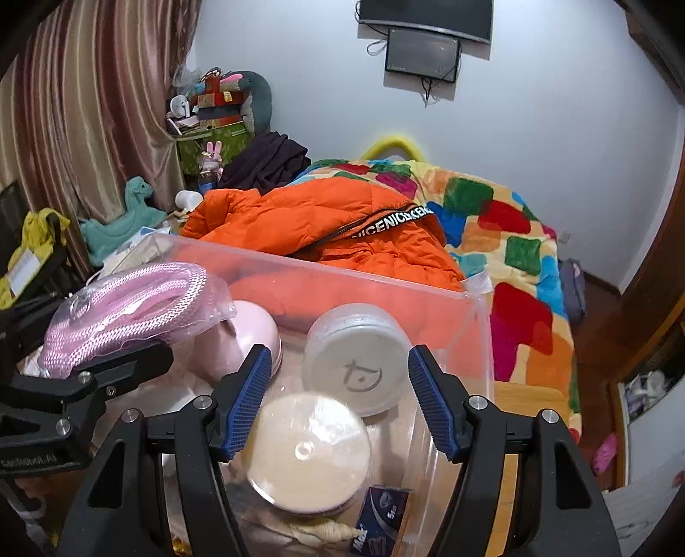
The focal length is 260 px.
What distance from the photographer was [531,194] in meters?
1.287

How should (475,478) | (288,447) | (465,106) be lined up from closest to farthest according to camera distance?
(475,478)
(288,447)
(465,106)

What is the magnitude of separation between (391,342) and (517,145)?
1.681m

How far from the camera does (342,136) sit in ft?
4.954

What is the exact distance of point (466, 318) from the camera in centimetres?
14.4

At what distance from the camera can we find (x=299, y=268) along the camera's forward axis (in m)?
0.156

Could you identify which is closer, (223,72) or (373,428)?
(373,428)

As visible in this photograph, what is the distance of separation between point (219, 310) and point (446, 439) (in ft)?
0.404

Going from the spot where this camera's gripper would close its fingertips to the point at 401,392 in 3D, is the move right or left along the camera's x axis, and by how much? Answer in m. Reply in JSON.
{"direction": "right", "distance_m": 0.036}

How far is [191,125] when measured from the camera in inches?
51.08

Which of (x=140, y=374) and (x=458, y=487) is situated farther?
(x=140, y=374)

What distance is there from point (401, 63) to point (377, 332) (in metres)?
1.558

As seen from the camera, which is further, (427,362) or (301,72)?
(301,72)

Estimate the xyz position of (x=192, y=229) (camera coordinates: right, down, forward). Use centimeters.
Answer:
(-24.9, -9.5, 39.9)

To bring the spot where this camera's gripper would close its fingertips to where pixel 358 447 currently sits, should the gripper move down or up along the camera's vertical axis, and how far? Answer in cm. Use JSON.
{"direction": "down", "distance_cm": 2.8}

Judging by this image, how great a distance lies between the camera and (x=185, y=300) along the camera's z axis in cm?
11.5

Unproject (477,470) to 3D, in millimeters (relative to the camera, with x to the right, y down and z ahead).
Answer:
(34, 45, 45)

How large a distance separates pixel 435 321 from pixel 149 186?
6.336 ft

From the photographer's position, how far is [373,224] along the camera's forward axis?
306 millimetres

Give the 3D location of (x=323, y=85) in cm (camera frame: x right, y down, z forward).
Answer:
(-8.3, -123.2, 130.2)

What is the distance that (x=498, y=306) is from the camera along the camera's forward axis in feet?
1.457

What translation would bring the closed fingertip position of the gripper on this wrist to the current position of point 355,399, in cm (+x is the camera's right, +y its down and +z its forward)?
(0.9, 2.8, 0.9)

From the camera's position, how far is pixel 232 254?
164 millimetres

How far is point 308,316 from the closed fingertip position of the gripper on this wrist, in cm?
5.7

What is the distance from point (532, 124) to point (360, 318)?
5.603ft

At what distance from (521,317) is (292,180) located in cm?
88.9

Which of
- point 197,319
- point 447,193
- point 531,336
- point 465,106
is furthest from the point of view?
point 465,106
